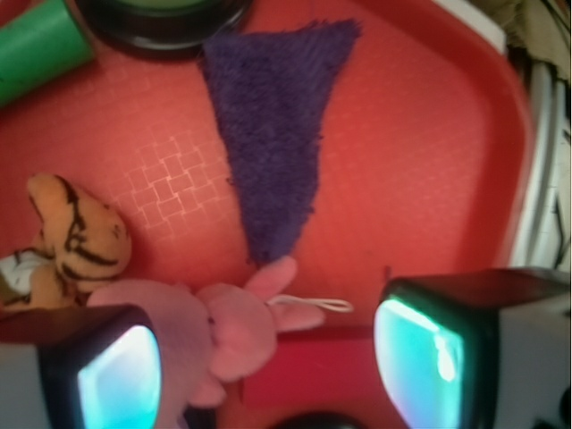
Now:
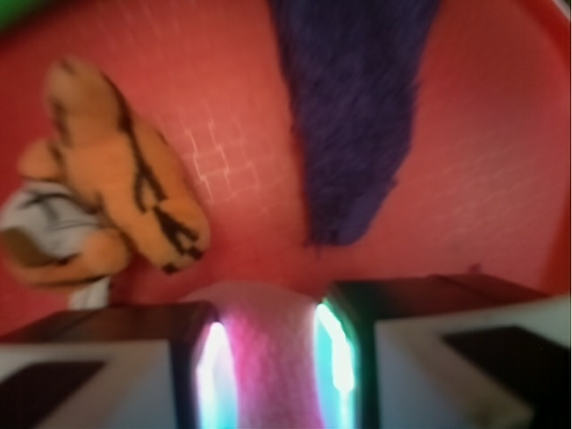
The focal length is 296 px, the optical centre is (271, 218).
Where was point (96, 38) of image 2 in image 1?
[75, 117]
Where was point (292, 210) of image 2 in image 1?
[235, 237]
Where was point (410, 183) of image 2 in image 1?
[326, 209]
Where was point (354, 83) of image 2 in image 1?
[269, 145]
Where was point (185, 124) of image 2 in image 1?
[149, 179]
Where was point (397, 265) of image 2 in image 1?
[321, 272]
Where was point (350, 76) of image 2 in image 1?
[267, 139]
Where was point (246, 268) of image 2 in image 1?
[203, 284]
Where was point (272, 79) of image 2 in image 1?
[213, 140]
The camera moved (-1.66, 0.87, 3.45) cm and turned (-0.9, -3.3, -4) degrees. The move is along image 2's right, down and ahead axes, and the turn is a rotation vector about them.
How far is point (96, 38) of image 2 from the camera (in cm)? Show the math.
Same point in image 1: (75, 117)
Lens distortion: too large to triangulate
Depth ~ 9.3 cm
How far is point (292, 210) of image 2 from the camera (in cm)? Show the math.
Same point in image 1: (235, 237)
Lens distortion: small
Corrected for the turn = (235, 237) rotated by (0.9, 3.3, 4) degrees = (251, 230)
Parallax in x = 251 - 292 = -41 px
Pixels from centre = 251 - 271 = -20 px
Depth = (focal length * move right - pixels from centre * move ahead) / parallax = (296 * (-1.66) - (-20) * 3.45) / (-41) = (-491.36 - (-69)) / (-41) = -422.36 / (-41) = 10.3 cm
